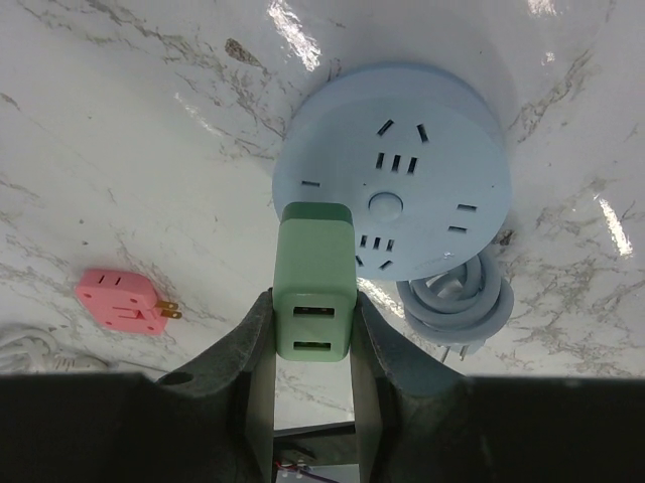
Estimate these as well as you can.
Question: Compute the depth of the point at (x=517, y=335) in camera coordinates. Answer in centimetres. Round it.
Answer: That's 29 centimetres.

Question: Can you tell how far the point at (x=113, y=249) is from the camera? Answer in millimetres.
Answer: 268 millimetres, roughly.

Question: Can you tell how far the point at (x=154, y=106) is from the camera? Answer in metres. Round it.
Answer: Roughly 0.18 metres.

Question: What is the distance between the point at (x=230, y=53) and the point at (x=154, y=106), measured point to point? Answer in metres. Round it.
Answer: I get 0.05 metres.

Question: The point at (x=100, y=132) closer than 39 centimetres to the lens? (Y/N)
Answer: Y

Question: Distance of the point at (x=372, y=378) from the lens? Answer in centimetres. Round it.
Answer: I'd estimate 7 centimetres.

